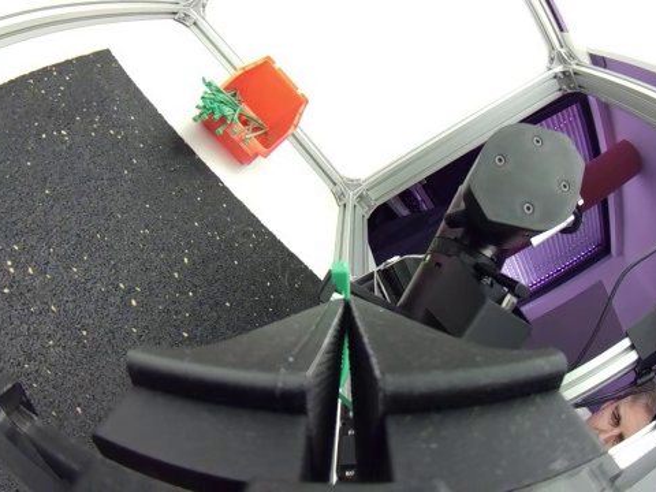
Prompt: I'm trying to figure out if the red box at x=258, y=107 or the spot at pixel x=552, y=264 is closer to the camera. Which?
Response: The red box at x=258, y=107.

